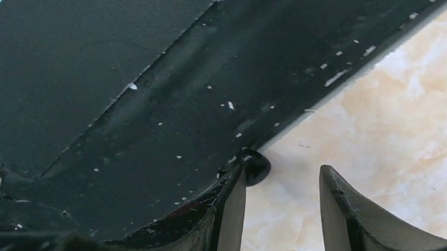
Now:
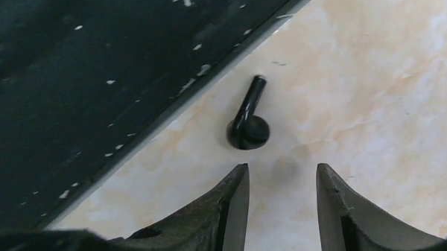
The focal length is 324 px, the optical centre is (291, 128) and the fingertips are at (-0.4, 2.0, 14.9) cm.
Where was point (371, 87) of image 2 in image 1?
[392, 165]
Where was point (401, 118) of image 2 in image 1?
[426, 192]
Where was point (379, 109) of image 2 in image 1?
[402, 184]
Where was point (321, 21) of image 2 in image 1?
[341, 114]
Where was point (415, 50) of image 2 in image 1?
[437, 135]
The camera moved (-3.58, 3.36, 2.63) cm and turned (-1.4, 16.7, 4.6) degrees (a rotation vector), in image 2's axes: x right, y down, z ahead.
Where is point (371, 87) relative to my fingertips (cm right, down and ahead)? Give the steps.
Match in image 1: (392, 165)
Lens distortion: small
Without the rotation = (392, 165) rotated by (1.4, -16.7, -4.6) degrees = (297, 151)
Disparity in x = 297 - 371 = -74 px
Pixels from centre = 297 - 291 = 6 px
Depth = (focal length * move right - pixels from centre * move ahead) / disparity = (324 * (-3.58) - 6 * 2.63) / (-74) = (-1159.92 - 15.78) / (-74) = -1175.7 / (-74) = 15.9 cm
Right of the camera = (x - centre x) * depth / focal length = (371 - 291) * 15.9 / 324 = 3.9 cm
Down from the camera = (y - centre y) * depth / focal length = (87 - 128) * 15.9 / 324 = -2.0 cm
Offset = (right, down, depth) - fingertips = (3.9, -2.0, 15.9) - (-0.4, 2.0, 14.9) = (4.3, -4.0, 1.0) cm
Between the fingers? no
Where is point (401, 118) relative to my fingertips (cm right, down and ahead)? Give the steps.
Match in image 1: (426, 192)
Lens distortion: small
Without the rotation = (426, 192) rotated by (1.4, -16.7, -4.6) degrees = (328, 173)
Disparity in x = 328 - 401 = -73 px
Pixels from centre = 328 - 291 = 37 px
Depth = (focal length * move right - pixels from centre * move ahead) / disparity = (324 * (-3.58) - 37 * 2.63) / (-73) = (-1159.92 - 97.31) / (-73) = -1257.23 / (-73) = 17.2 cm
Right of the camera = (x - centre x) * depth / focal length = (401 - 291) * 17.2 / 324 = 5.8 cm
Down from the camera = (y - centre y) * depth / focal length = (118 - 128) * 17.2 / 324 = -0.5 cm
Offset = (right, down, depth) - fingertips = (5.8, -0.5, 17.2) - (-0.4, 2.0, 14.9) = (6.2, -2.5, 2.3) cm
Between the fingers? no
